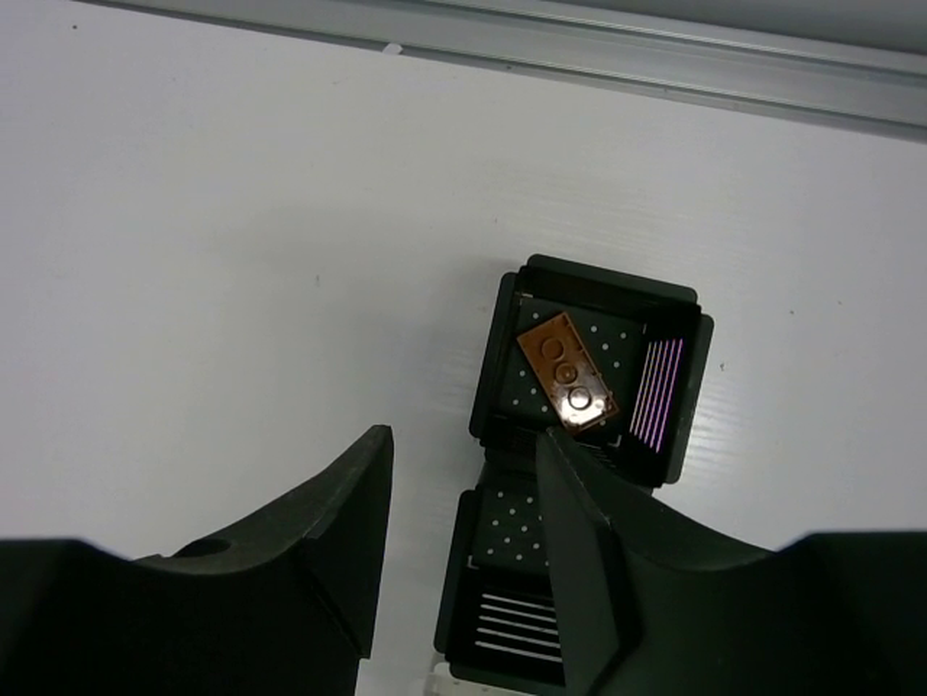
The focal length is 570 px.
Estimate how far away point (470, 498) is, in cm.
23.6
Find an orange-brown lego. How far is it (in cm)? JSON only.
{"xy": [555, 351], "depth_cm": 32.1}
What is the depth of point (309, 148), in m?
0.344
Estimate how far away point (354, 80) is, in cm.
34.2
